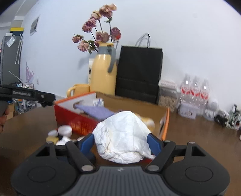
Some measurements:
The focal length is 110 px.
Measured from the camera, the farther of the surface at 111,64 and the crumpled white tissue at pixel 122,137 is the surface at 111,64.
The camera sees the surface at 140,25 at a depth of 590 mm.
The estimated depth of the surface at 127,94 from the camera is 653 mm.
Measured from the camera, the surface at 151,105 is 409 mm away.
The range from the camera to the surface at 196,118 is 519 mm.
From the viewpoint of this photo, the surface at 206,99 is 511 mm away.
